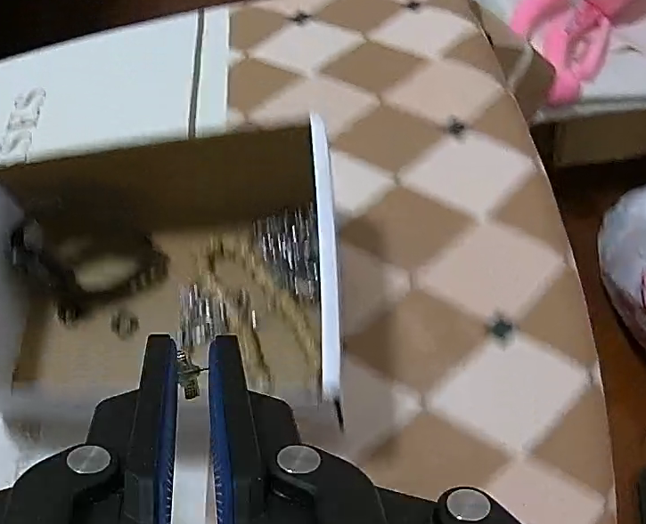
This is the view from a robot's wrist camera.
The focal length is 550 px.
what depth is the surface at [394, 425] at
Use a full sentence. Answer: The depth of the surface at [394, 425] is 23.6 centimeters.
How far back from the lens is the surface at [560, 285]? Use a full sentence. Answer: Seen from the camera, the surface at [560, 285] lies at a depth of 25.6 centimeters.
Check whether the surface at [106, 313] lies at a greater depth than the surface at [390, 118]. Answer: no
